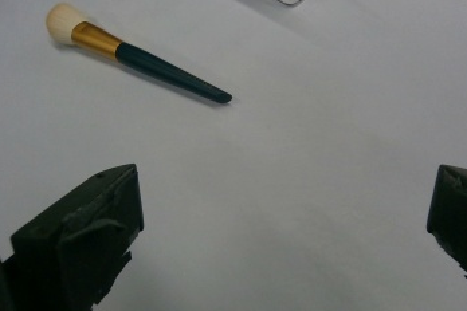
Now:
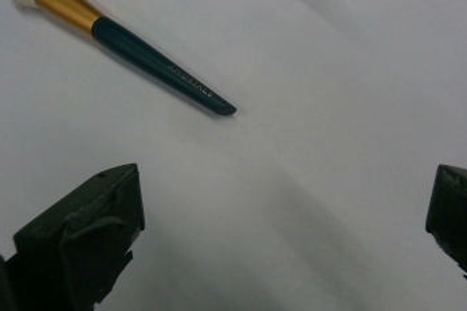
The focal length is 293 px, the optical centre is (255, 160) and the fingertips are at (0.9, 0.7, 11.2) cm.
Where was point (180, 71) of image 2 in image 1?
[185, 73]
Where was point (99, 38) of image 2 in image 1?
[121, 57]
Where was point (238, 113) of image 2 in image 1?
[233, 101]
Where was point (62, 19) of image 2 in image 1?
[92, 48]
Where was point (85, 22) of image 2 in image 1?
[110, 47]
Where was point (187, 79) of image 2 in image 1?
[191, 78]
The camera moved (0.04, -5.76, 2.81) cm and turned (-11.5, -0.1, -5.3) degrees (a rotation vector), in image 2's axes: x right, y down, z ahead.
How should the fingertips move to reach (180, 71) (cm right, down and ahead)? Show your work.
Same point in image 1: (185, 73)
Lens distortion: small
With the camera's turn undone = (185, 73) rotated by (11.5, 0.1, 5.3) degrees = (191, -3)
Parallax in y = -3 - 71 = -74 px
Pixels from centre = -3 - 160 = -163 px
Depth = (focal length × move down - pixels from centre × move ahead) / parallax = (293 × (-5.76) - (-163) × 2.81) / (-74) = (-1687.68 - (-458.03)) / (-74) = -1229.65 / (-74) = 16.6 cm
Right of the camera = (x - centre x) × depth / focal length = (180 - 255) × 16.6 / 293 = -4.2 cm
Down from the camera = (y - centre y) × depth / focal length = (71 - 160) × 16.6 / 293 = -5.0 cm
From the fingertips = (right, down, depth) - fingertips = (-4.2, -5.0, 16.6) - (0.9, 0.7, 11.2) = (-5.1, -5.7, 5.4) cm
Between the fingers? no
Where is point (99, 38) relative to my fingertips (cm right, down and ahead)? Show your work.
Same point in image 1: (121, 57)
Lens distortion: small
With the camera's turn undone = (121, 57) rotated by (11.5, 0.1, 5.3) degrees = (122, -29)
Parallax in y = -29 - 38 = -67 px
Pixels from centre = -29 - 160 = -189 px
Depth = (focal length × move down - pixels from centre × move ahead) / parallax = (293 × (-5.76) - (-189) × 2.81) / (-67) = (-1687.68 - (-531.09)) / (-67) = -1156.59 / (-67) = 17.3 cm
Right of the camera = (x - centre x) × depth / focal length = (99 - 255) × 17.3 / 293 = -9.2 cm
Down from the camera = (y - centre y) × depth / focal length = (38 - 160) × 17.3 / 293 = -7.2 cm
From the fingertips = (right, down, depth) - fingertips = (-9.2, -7.2, 17.3) - (0.9, 0.7, 11.2) = (-10.1, -7.9, 6.1) cm
Between the fingers? no
